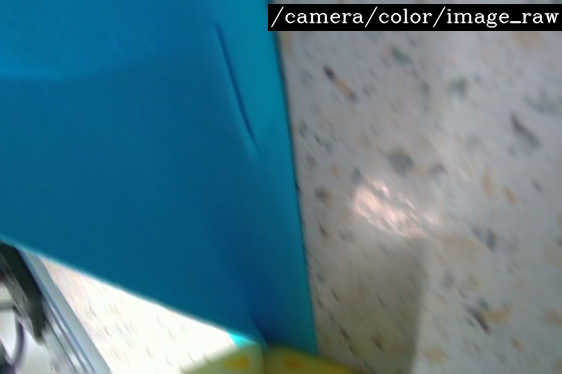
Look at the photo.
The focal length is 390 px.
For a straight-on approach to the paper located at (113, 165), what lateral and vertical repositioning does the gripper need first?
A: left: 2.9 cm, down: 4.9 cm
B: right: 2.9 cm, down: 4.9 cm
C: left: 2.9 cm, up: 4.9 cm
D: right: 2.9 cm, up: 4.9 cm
C

